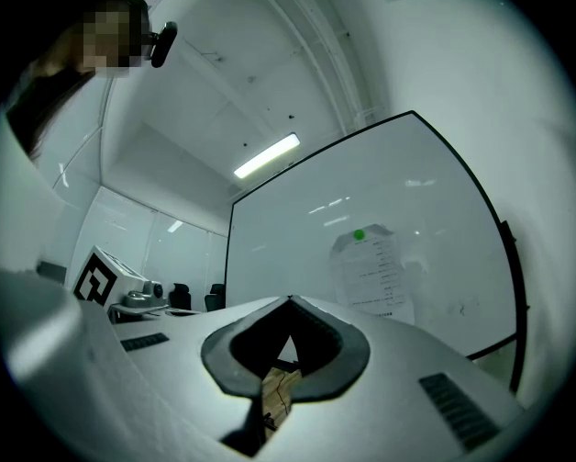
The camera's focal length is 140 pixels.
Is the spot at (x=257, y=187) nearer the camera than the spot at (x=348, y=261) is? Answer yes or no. no
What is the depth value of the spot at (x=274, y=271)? around 22.5 inches
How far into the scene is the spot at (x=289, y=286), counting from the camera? around 20.0 inches
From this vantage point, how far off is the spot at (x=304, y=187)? around 24.3 inches
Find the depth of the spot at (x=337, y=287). around 15.8 inches
